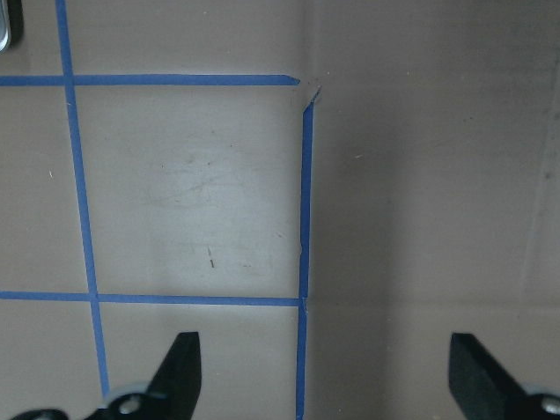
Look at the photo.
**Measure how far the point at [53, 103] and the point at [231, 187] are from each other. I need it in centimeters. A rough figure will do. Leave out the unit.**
19

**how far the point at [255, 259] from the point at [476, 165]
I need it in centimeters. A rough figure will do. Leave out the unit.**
25

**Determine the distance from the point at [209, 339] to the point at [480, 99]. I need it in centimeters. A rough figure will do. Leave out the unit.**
38

